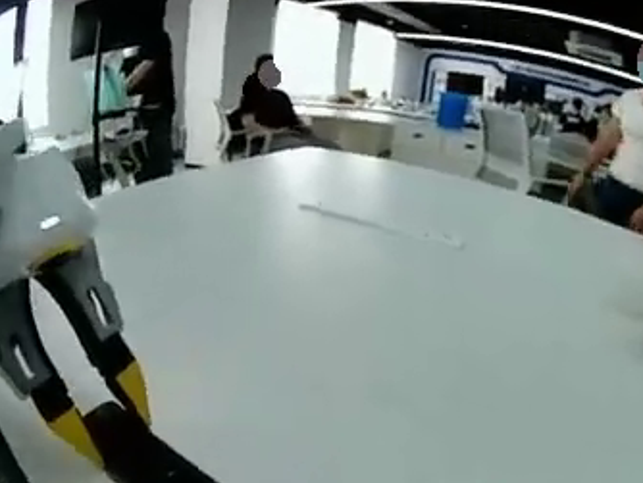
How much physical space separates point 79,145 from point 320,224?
6.489 ft

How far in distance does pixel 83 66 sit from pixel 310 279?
385.3cm

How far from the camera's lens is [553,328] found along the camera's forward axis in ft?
1.27

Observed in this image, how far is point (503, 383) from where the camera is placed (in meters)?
0.30

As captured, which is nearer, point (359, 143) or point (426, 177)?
point (426, 177)

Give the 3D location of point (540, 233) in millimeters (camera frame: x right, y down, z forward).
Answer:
(413, -29, 701)

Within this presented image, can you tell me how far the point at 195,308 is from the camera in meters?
0.40

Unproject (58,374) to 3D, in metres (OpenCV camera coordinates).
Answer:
(-0.166, 0.070, 0.204)

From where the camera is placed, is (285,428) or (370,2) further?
(370,2)

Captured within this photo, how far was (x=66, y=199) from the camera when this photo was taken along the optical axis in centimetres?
16.9

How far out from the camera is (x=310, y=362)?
12.77 inches

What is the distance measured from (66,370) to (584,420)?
17.61 inches

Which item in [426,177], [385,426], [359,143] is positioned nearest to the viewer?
[385,426]

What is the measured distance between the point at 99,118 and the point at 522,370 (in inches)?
79.35

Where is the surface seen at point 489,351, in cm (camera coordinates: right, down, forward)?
(15.7, 10.0, 34.5)

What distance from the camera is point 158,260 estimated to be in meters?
0.51

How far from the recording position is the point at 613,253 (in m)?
0.66

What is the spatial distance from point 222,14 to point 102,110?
2436mm

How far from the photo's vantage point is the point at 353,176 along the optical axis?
995 millimetres

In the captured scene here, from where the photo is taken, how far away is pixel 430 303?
42.5 cm

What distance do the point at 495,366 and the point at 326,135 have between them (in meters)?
2.85

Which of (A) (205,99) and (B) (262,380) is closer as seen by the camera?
(B) (262,380)

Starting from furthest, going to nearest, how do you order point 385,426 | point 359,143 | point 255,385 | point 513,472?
1. point 359,143
2. point 255,385
3. point 385,426
4. point 513,472
